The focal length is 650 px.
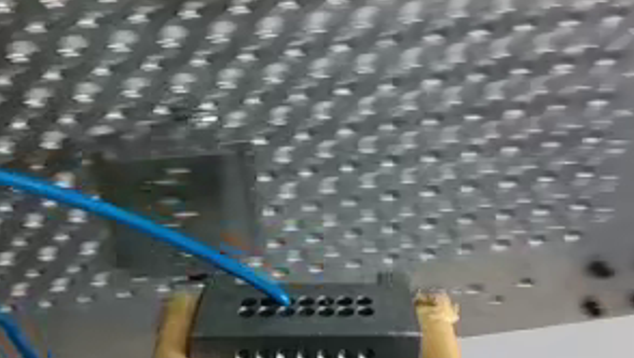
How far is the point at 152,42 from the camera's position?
0.863 ft

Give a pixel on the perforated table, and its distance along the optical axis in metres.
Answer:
[488, 106], 0.300 metres

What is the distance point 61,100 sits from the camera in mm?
269

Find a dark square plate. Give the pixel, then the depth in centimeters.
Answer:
(173, 212), 30.3 centimeters

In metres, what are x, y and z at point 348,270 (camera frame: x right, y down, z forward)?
(0.016, 0.048, 0.337)

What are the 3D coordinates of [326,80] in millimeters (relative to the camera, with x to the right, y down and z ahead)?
(4, -42, 282)

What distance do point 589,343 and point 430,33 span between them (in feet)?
0.758

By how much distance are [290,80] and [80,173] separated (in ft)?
0.333

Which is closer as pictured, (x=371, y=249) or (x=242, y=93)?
(x=242, y=93)

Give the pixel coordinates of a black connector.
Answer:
[305, 337]

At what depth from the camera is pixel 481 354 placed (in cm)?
38.6

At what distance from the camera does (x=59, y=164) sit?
0.284 metres

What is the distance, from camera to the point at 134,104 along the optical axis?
0.901ft

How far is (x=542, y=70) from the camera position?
295 millimetres

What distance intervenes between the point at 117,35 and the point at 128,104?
0.096 ft

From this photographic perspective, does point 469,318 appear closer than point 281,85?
No

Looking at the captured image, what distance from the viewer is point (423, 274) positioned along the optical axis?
1.131ft

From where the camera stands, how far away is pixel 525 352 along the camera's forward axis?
39.1cm

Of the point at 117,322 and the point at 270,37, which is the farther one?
the point at 117,322

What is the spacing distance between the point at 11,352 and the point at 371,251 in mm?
196
